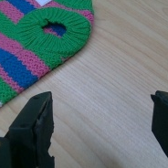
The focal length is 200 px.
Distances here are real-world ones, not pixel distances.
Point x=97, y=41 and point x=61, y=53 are thirty-eight millimetres apart.
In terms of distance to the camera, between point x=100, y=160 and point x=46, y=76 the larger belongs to point x=46, y=76.
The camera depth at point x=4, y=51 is one hundred seventy-eight millimetres.
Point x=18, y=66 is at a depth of one hundred seventy millimetres.
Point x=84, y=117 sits one hundred fifty-four millimetres from the camera.
